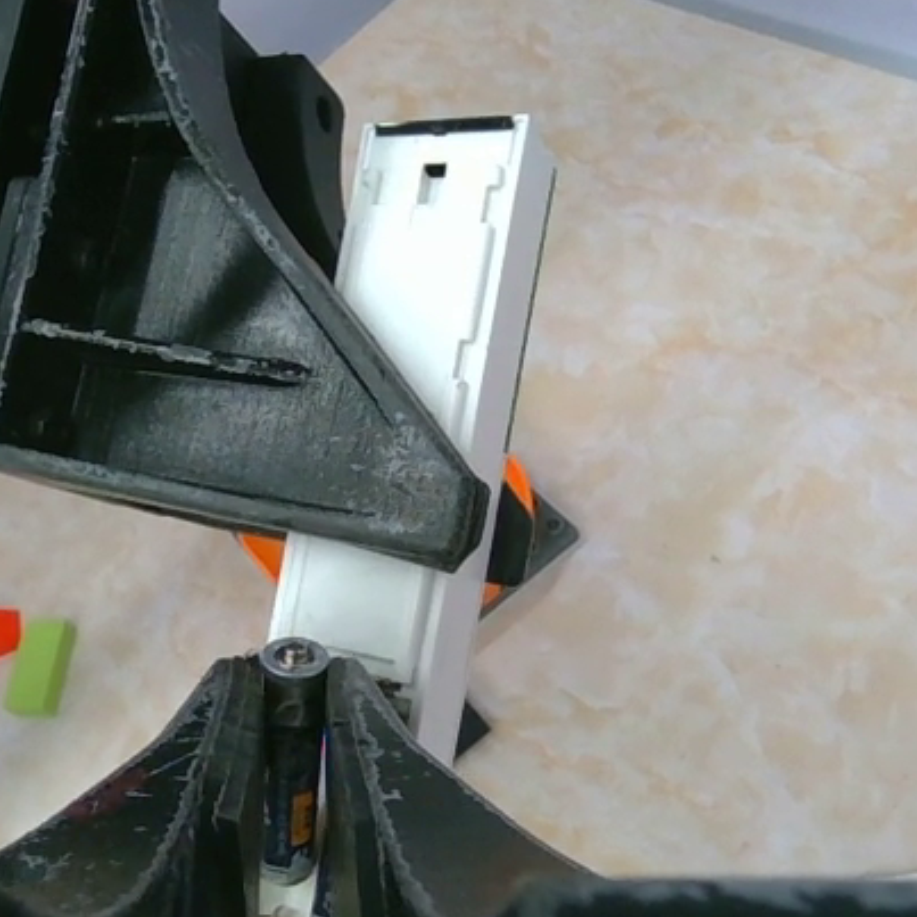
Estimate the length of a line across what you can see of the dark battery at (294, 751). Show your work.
True size: about 3.8 cm
Edge pixels: (294, 638), (294, 884)
Size in pixels = 884 - 638 = 246 px
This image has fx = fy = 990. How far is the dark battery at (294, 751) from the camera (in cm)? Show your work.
Depth = focal length * true size / size in pixels = 990 * 3.8 / 246 = 15.3 cm
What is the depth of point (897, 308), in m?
0.482
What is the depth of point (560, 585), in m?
0.465
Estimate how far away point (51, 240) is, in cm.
16.3
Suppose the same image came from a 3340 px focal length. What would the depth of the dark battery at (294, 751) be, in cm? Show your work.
Depth = focal length * true size / size in pixels = 3340 * 3.8 / 246 = 51.6 cm
